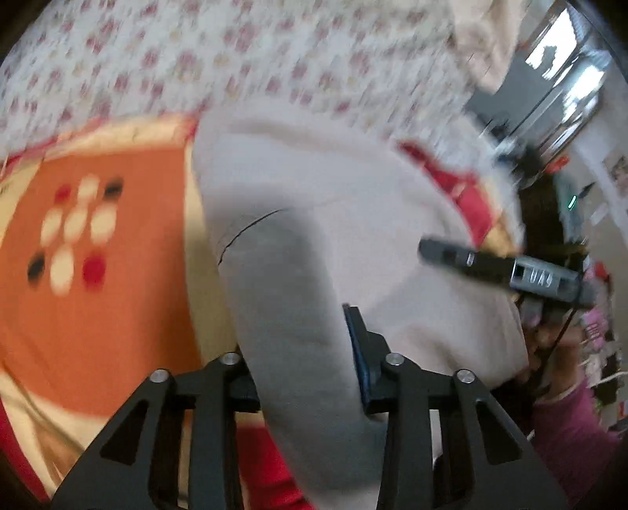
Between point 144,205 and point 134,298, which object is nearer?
point 134,298

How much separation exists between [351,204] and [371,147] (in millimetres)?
67

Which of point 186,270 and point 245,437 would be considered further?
point 186,270

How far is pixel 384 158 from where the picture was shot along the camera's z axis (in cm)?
17.3

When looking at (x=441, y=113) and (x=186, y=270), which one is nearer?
(x=186, y=270)

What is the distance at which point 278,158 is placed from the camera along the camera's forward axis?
0.145 metres

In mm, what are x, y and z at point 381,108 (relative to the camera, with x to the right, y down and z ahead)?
(156, -332, 449)

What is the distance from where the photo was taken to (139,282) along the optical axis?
0.158 m

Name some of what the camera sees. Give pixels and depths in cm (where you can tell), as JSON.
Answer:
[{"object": "pink sleeve", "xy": [569, 424]}, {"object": "large beige garment", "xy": [334, 188], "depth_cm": 14.3}, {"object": "floral bedsheet", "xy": [236, 59], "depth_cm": 28.4}]

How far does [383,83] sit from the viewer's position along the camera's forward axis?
1.377 feet

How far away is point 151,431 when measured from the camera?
4.1cm

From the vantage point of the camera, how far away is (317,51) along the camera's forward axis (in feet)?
1.104

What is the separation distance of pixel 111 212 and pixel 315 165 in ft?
0.668

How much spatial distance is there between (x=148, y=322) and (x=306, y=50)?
483 mm

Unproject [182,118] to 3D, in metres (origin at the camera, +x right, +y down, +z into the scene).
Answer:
(-0.208, -0.226, 0.304)

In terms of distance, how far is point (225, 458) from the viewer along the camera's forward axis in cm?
3.9

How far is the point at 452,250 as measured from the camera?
153 millimetres

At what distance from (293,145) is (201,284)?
0.426 ft
